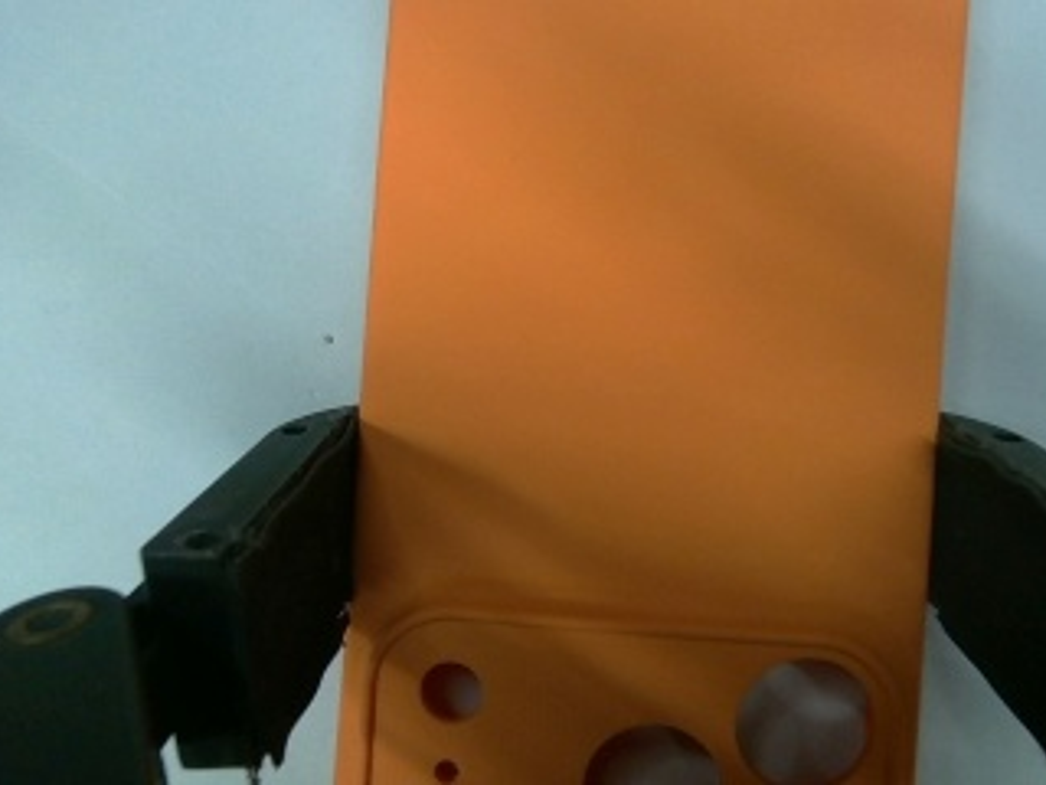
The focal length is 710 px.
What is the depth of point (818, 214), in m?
0.08
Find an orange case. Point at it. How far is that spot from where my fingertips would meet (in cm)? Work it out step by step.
Where the fingertips would meet: pixel (619, 447), depth ≈ 11.2 cm
Orange case: pixel (668, 165), depth ≈ 8.1 cm
Ahead = object depth - fingertip depth = 8.1 - 11.2 = -3.1 cm
Right of the fingertips ≈ 0.3 cm
Down from the fingertips ≈ -3.4 cm
Total distance = sqrt(ahead^2 + right^2 + down^2) = sqrt((-3.1)^2 + 0.3^2 + (-3.4)^2) = 4.6 cm
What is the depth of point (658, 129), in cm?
8.1
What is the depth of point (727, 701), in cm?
8.0
